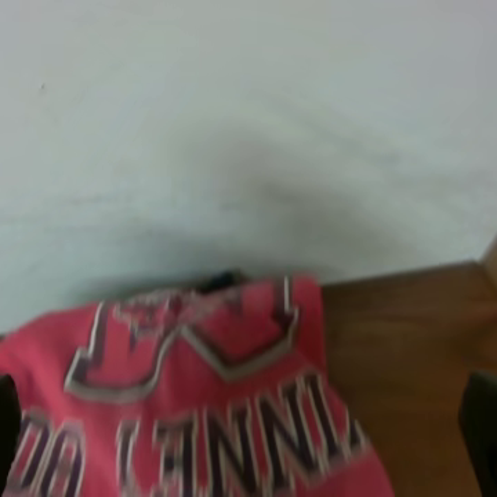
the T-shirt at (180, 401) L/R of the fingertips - Left
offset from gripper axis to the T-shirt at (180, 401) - Left by 3.1 centimeters, then down by 10.4 centimeters
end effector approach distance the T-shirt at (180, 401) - 11.2 centimeters
